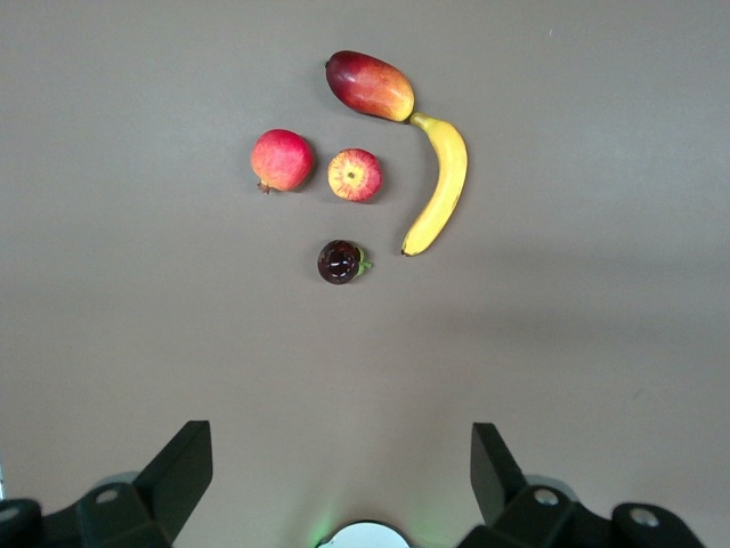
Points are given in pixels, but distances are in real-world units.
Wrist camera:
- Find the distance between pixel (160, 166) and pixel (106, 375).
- roughly 35.2 centimetres
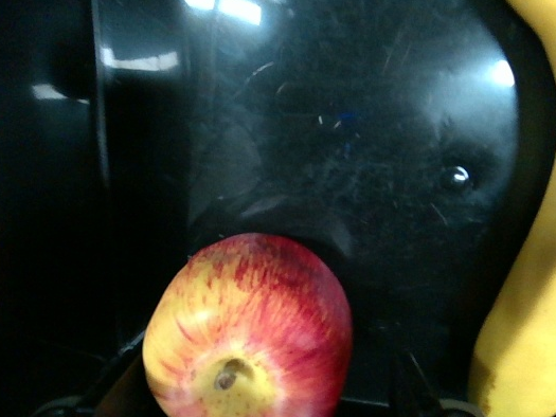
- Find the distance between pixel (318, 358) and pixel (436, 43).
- roughly 11.7 centimetres
